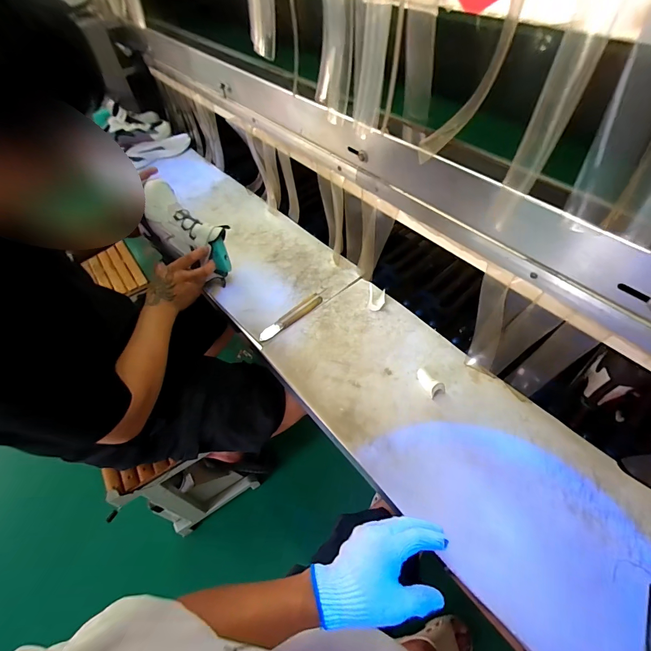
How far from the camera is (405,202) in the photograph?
0.613 metres

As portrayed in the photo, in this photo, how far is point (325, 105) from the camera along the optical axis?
2.049 feet

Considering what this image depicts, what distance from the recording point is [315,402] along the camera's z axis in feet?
2.076

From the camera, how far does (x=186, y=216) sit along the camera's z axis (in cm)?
78.4

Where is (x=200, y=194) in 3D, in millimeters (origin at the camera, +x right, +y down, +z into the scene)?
(-401, -421, 1125)

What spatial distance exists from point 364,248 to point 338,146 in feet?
0.703

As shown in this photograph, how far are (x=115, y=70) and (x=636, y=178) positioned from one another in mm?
1604

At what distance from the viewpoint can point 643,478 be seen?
0.533 m

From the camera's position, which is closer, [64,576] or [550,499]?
[550,499]

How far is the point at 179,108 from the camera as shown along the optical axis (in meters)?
1.216

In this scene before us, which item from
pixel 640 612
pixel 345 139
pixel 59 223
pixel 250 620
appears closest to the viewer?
pixel 250 620

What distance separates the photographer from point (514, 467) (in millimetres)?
554

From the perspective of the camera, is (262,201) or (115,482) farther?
(262,201)

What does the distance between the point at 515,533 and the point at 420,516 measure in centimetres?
13.6

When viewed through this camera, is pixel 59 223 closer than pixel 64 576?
Yes

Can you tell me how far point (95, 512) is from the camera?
0.868 metres

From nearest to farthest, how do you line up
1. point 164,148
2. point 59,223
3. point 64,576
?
1. point 59,223
2. point 64,576
3. point 164,148

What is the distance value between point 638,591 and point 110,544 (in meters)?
1.159

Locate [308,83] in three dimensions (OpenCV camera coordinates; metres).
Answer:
(-0.034, -0.473, 0.683)

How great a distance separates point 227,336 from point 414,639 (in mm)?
979

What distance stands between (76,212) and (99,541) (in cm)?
84.5

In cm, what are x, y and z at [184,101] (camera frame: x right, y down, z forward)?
(-46.2, -73.2, 114.3)

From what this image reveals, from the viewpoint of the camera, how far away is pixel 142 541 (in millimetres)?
1049
